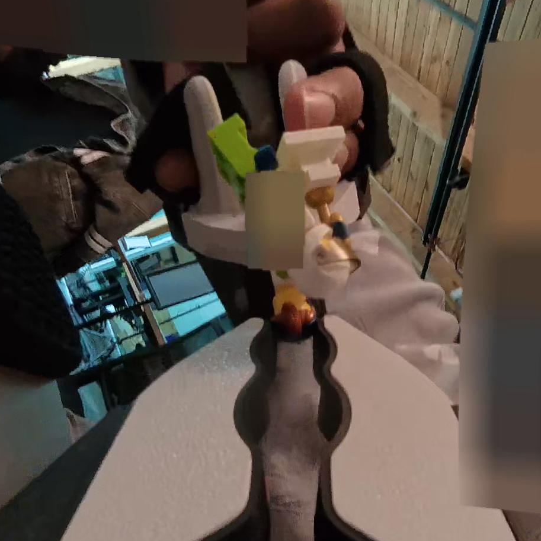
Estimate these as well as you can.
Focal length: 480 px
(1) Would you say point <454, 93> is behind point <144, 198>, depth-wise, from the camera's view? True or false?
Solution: true
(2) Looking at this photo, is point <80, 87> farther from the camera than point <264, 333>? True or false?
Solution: true
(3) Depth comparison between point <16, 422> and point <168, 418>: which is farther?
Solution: Depth comparison of point <16, 422> and point <168, 418>: the farther is point <16, 422>.
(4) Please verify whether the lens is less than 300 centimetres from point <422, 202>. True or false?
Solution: false
